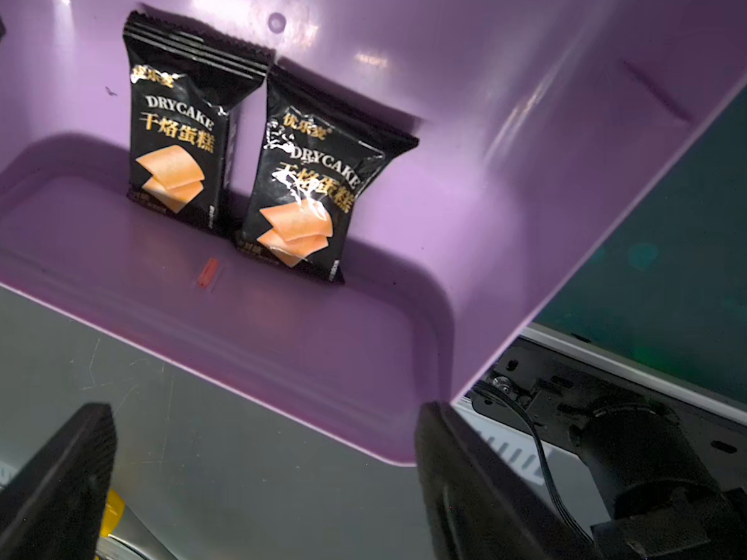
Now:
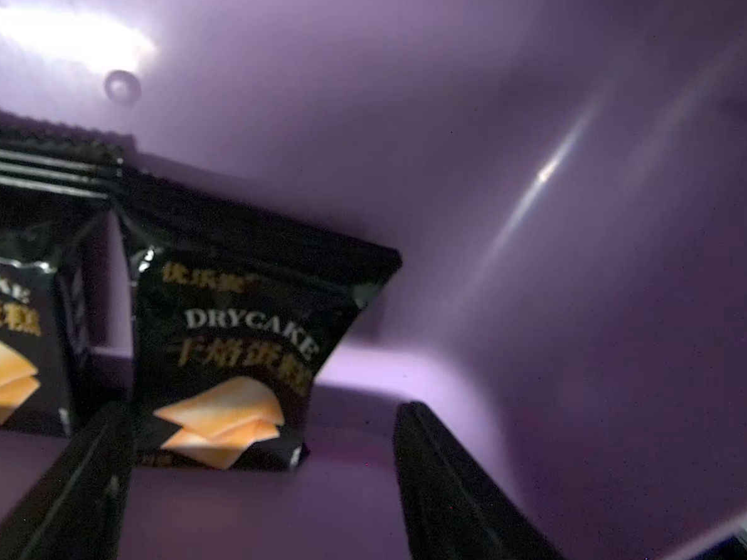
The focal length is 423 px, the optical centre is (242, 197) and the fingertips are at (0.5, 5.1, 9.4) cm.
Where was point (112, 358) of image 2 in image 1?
[241, 195]
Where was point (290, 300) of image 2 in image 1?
[350, 150]
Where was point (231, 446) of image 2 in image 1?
[297, 252]
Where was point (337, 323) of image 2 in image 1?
[374, 169]
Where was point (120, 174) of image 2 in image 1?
[269, 67]
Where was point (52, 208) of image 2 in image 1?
[232, 81]
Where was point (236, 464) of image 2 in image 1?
[297, 266]
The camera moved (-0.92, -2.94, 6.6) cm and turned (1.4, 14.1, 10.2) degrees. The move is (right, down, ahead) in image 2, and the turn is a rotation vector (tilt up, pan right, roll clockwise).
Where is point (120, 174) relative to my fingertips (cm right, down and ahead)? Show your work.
Match in image 1: (269, 67)
Lens distortion: small, but non-square pixels can throw off triangulation
Estimated depth ≈ 8.1 cm
Right of the camera = (x − centre x) × depth / focal length = (120 − 242) × 8.1 / 423 = -2.3 cm
Down from the camera = (y − centre y) × depth / focal length = (174 − 197) × 8.1 / 423 = -0.4 cm
Offset = (right, down, depth) − fingertips = (-2.3, -0.4, 8.1) − (0.5, 5.1, 9.4) = (-2.8, -5.5, -1.3) cm
Would closing now pinch that exact spot? no
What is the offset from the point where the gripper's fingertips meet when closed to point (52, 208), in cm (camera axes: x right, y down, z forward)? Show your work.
Match in image 1: (232, 81)
Lens distortion: small, but non-square pixels can throw off triangulation
Estimated depth ≈ 7.9 cm
Right of the camera = (x − centre x) × depth / focal length = (52 − 242) × 7.9 / 423 = -3.5 cm
Down from the camera = (y − centre y) × depth / focal length = (208 − 197) × 7.9 / 423 = 0.2 cm
Offset = (right, down, depth) − fingertips = (-3.5, 0.2, 7.9) − (0.5, 5.1, 9.4) = (-4.0, -4.9, -1.5) cm
Would closing now pinch that exact spot? no
